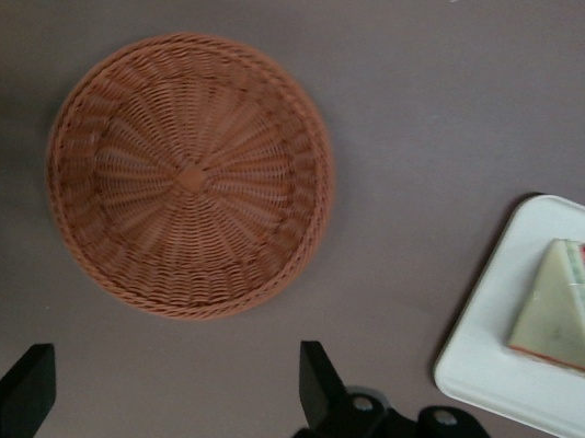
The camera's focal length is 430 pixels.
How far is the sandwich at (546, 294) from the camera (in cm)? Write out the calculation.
Actual span ≈ 12.4 cm
Opposite edges: (546, 252), (546, 359)
Apparent span = 359 − 252 = 107 px
Distance from the camera = focal length × actual span ÷ apparent span = 430 × 12.4 ÷ 107 = 49.8 cm
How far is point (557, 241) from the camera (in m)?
0.474
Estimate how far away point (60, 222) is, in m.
0.443
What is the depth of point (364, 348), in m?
0.508
